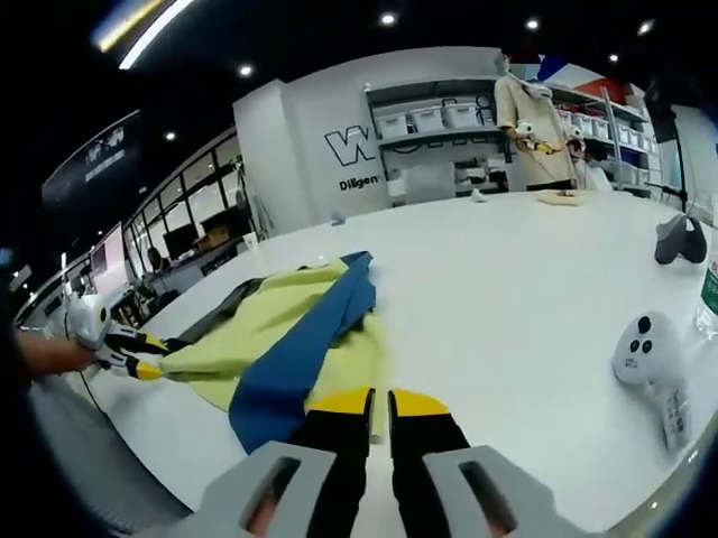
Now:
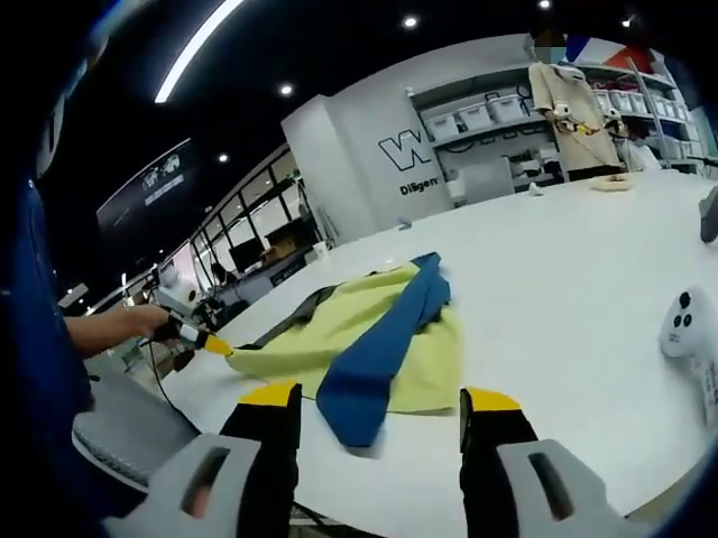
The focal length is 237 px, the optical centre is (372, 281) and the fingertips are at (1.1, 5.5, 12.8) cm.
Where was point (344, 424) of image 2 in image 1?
[256, 442]
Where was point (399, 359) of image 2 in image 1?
[316, 371]
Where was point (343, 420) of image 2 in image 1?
[255, 437]
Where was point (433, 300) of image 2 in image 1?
[356, 306]
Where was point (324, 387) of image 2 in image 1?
[236, 398]
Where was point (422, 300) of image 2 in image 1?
[344, 305]
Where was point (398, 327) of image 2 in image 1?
[318, 333]
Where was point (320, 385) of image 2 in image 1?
[232, 395]
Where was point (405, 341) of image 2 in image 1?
[322, 350]
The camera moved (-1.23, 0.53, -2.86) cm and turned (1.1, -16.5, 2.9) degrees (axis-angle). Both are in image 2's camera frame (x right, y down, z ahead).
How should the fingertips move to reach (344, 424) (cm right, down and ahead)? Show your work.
Same point in image 1: (256, 442)
Lens distortion: too large to triangulate
Depth by eye ~ 18.3 cm
Right of the camera ~ -2.5 cm
Down from the camera ~ 12.8 cm
From the fingertips = (right, down, depth) - fingertips = (-2.5, 12.8, 18.3) - (1.1, 5.5, 12.8) = (-3.6, 7.3, 5.5) cm
Between the fingers? no
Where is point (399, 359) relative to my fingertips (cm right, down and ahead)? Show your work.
Same point in image 1: (316, 371)
Lens distortion: too large to triangulate
Depth by eye ~ 24.5 cm
Right of the camera ~ 3.0 cm
Down from the camera ~ 8.4 cm
From the fingertips = (right, down, depth) - fingertips = (3.0, 8.4, 24.5) - (1.1, 5.5, 12.8) = (1.9, 2.9, 11.7) cm
Between the fingers? no
